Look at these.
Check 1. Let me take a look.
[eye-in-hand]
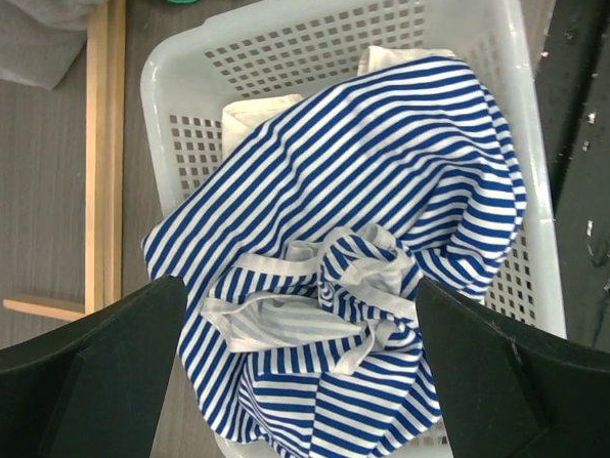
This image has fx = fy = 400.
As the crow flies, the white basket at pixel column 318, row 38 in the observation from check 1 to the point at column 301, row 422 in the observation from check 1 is 27.8 centimeters.
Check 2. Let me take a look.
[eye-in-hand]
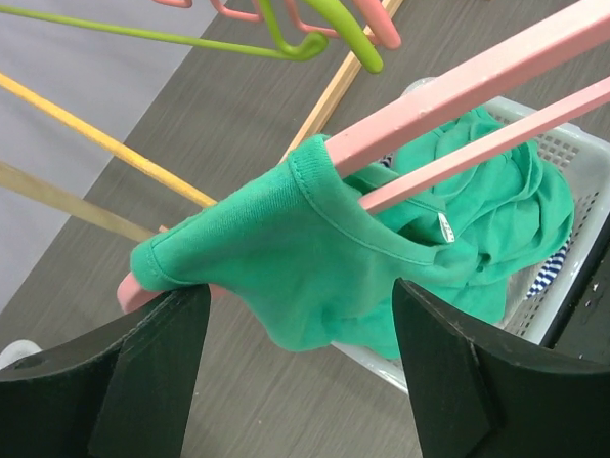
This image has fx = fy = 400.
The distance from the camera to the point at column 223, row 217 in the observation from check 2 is 10.9 centimeters.
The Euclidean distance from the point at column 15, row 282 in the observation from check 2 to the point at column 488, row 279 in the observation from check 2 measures 74.7 centimeters.
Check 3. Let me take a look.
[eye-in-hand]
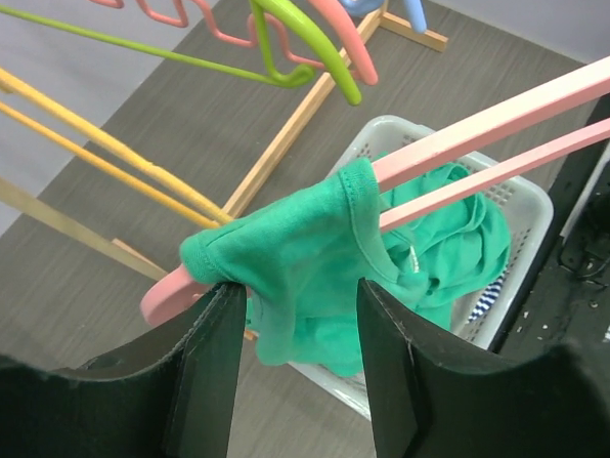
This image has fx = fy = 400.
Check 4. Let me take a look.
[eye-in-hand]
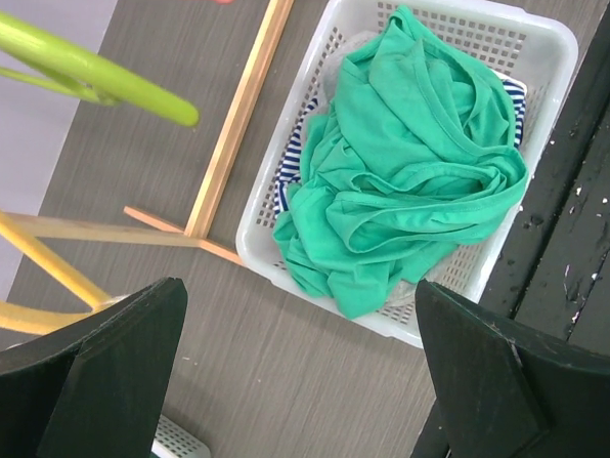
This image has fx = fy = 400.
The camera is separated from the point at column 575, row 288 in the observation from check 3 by 55.3 centimeters.
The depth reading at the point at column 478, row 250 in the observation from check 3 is 41.0 centimeters.
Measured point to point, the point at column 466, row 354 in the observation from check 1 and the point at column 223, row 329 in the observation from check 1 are 23.7 centimeters apart.
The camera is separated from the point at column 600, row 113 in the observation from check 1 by 33.1 centimeters.
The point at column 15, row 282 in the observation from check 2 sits 69.3 centimeters from the camera.
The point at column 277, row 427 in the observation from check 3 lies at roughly 52.9 centimeters from the camera.
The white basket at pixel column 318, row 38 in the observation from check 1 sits 30.2 centimeters from the camera.
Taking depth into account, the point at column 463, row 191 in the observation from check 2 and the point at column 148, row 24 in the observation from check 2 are 59.3 centimeters apart.
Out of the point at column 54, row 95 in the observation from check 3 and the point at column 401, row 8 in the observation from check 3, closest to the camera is the point at column 54, row 95 in the observation from check 3.
